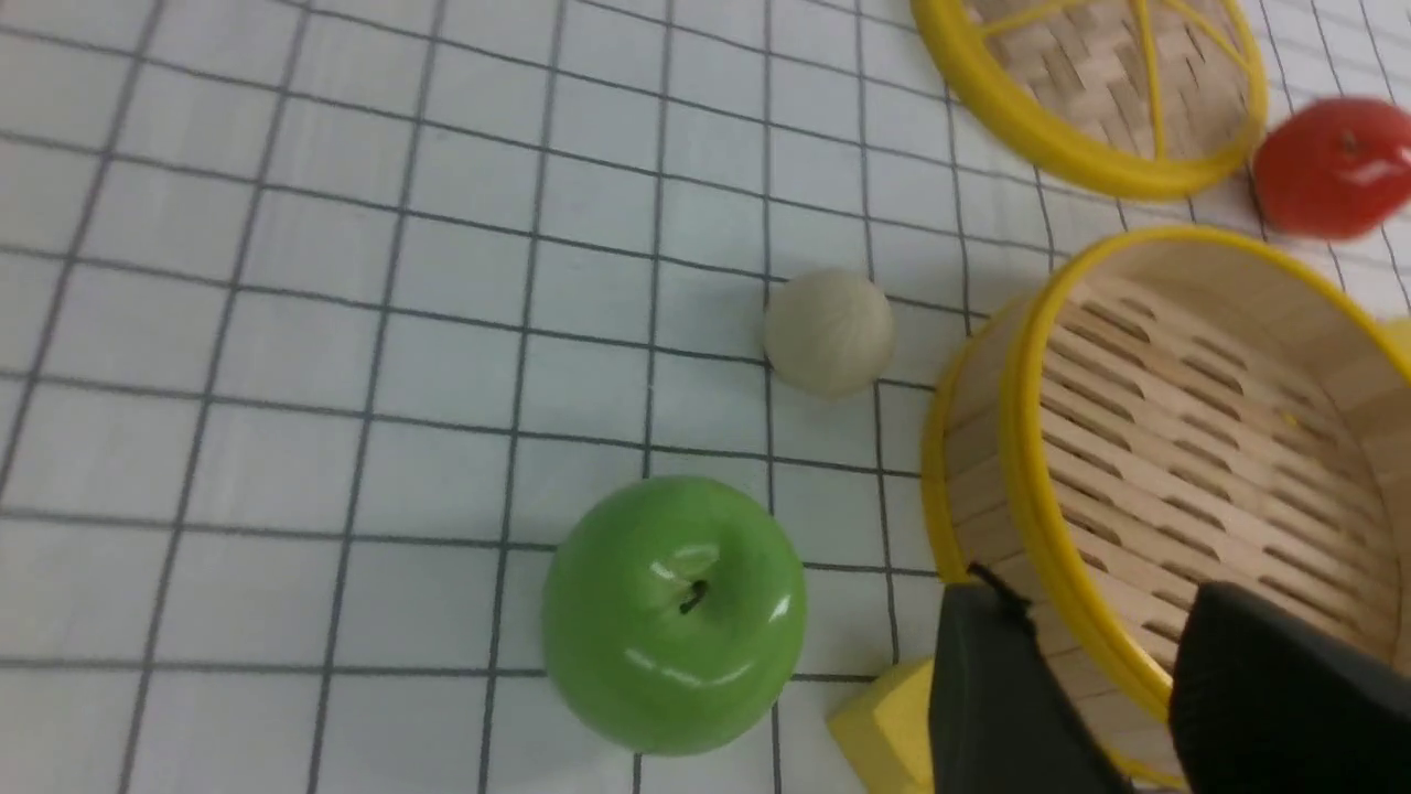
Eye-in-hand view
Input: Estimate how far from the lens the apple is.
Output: 27.2 cm.
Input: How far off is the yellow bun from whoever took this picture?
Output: 37.1 cm.
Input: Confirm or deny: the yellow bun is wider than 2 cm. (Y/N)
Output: Y.
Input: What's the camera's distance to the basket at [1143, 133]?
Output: 50.3 cm.
